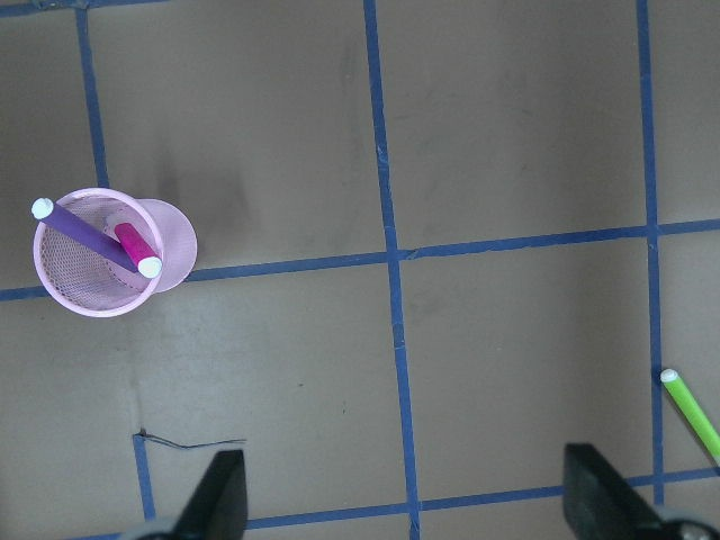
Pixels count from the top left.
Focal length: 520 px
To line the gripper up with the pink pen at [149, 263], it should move 15.8 centimeters left and 4.0 centimeters up.
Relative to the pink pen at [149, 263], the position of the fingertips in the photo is lower.
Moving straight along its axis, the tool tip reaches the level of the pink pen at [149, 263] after 20.2 centimeters.
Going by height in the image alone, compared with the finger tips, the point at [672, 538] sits lower.
